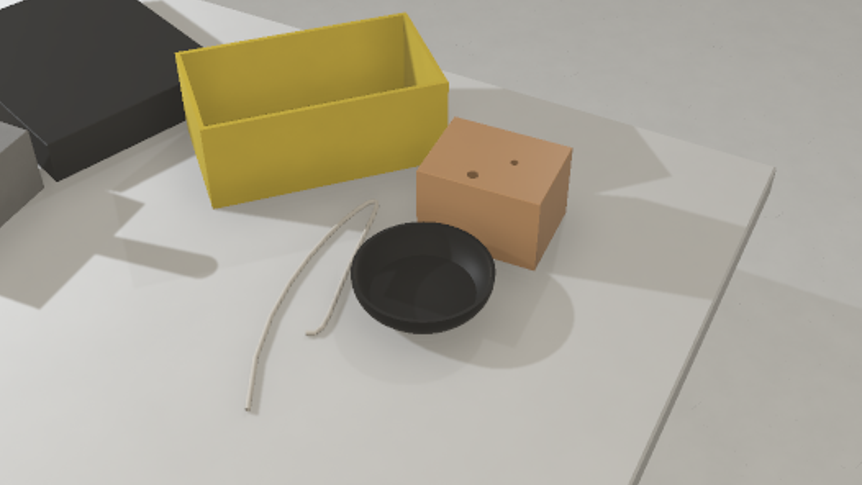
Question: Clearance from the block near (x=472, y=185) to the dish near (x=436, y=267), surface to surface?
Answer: 5 mm

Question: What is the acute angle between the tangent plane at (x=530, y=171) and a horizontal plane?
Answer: 0°

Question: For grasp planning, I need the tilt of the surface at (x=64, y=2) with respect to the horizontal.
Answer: 0°

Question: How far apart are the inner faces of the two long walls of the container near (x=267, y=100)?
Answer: 100 mm

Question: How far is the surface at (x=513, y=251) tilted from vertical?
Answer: 0°

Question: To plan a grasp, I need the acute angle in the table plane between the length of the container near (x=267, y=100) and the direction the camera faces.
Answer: 71°

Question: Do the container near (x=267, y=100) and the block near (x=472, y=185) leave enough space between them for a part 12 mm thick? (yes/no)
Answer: yes

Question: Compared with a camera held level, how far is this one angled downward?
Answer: 43°

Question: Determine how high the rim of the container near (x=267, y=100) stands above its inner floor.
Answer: 73 mm

